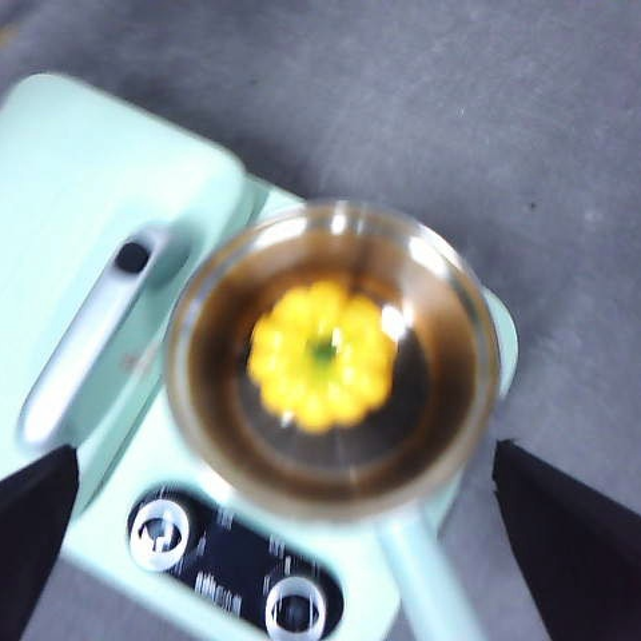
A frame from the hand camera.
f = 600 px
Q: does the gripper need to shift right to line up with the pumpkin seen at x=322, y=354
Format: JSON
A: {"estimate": true}
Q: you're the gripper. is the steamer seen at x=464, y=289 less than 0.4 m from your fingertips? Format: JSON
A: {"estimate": true}
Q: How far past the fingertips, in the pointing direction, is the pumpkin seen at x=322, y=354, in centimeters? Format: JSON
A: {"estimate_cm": 17.5}
